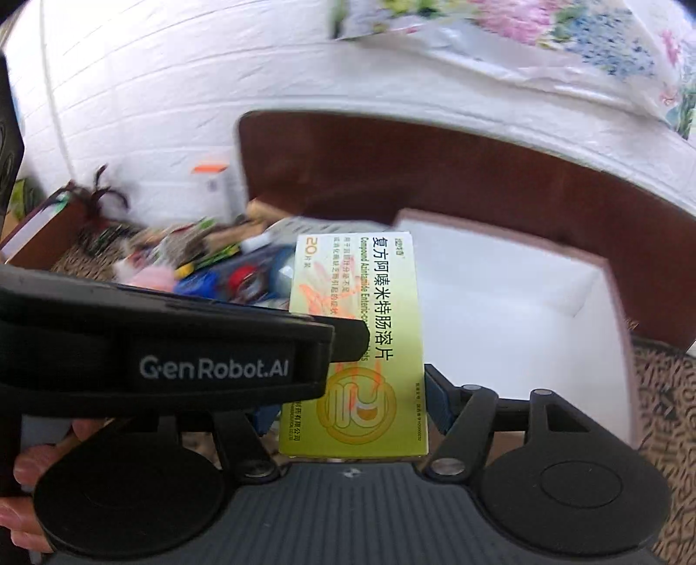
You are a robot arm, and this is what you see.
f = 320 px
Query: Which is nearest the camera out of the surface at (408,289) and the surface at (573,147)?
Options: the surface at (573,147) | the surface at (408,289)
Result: the surface at (408,289)
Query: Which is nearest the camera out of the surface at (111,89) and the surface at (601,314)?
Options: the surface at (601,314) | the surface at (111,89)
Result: the surface at (601,314)
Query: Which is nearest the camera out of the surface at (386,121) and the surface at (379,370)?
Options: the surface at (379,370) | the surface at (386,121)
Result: the surface at (379,370)
